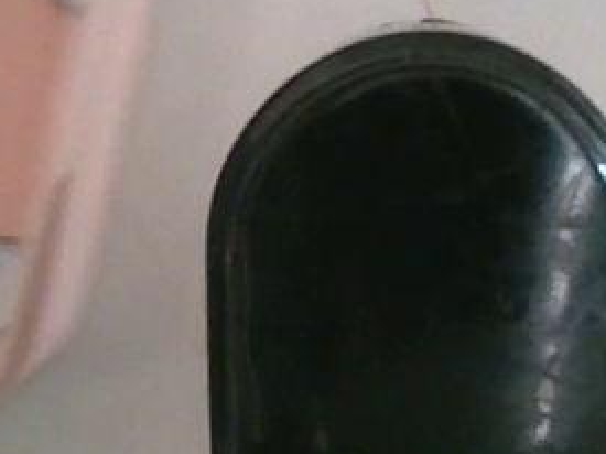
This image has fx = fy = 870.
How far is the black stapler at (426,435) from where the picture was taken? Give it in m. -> About 0.049m
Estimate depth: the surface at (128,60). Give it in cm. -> About 15.1cm
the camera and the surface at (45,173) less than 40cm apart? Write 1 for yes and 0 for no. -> 1
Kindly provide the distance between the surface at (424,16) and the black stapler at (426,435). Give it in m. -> About 0.110m
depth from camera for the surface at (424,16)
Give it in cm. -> About 14.7cm
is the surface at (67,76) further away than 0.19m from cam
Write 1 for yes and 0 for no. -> 0
